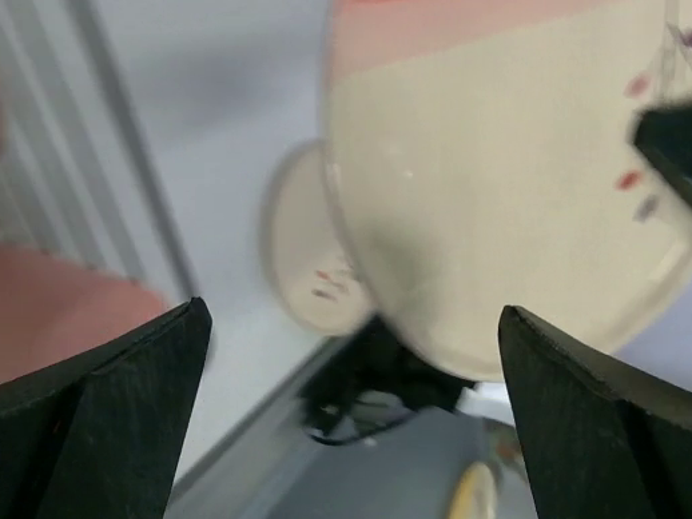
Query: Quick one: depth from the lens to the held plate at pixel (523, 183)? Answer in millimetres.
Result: ~172 mm
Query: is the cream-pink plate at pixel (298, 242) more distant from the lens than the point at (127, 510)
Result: yes
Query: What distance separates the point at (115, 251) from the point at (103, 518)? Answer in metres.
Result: ~0.318 m
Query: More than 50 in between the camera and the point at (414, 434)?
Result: no
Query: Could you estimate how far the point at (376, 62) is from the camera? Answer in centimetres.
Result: ~13.1 cm
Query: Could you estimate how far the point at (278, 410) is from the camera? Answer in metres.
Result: ~0.524 m
